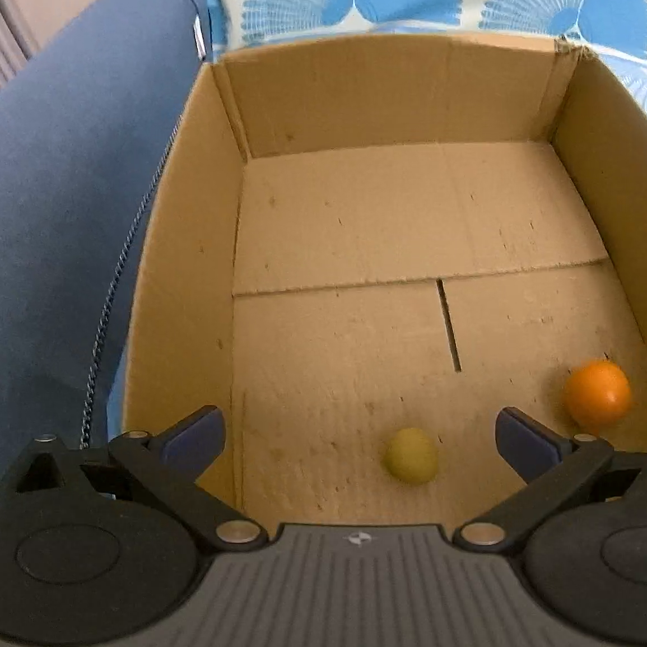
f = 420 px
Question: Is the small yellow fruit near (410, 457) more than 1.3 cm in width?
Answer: Yes.

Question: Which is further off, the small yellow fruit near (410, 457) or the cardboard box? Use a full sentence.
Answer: As for the small yellow fruit near (410, 457) and the cardboard box, the farther away is the cardboard box.

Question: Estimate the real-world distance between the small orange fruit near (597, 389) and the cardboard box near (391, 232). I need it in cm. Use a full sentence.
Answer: Measured point to point, the small orange fruit near (597, 389) and the cardboard box near (391, 232) are 16.8 cm apart.

